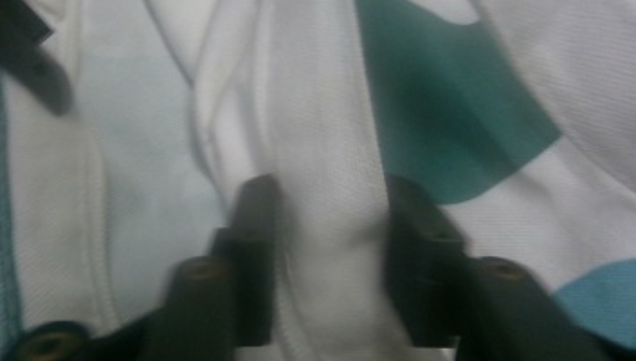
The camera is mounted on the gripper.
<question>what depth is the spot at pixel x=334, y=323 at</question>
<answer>3.7 inches</answer>
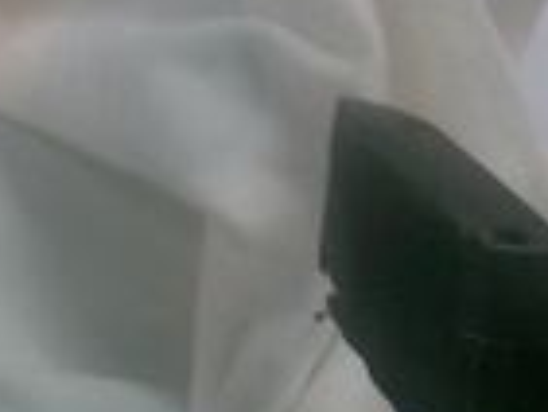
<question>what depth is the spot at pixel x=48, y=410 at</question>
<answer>7.2 inches</answer>
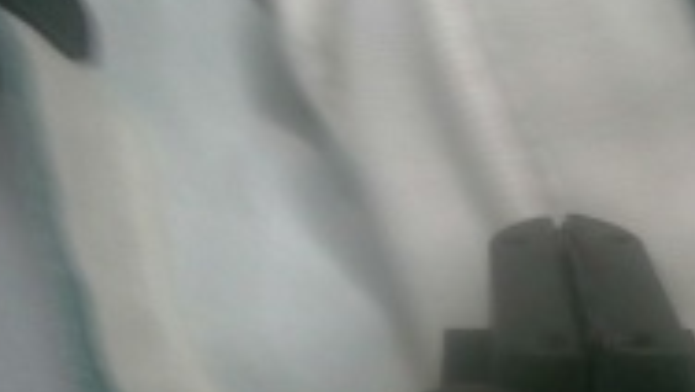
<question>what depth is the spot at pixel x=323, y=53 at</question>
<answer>5.9 inches</answer>
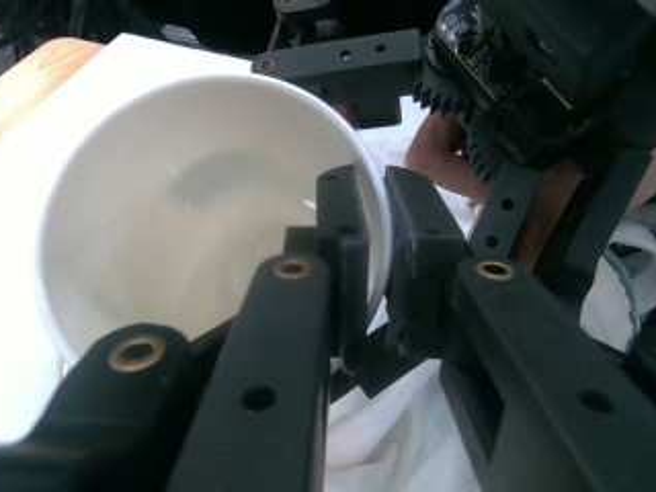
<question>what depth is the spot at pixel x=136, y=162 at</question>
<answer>5.0 inches</answer>
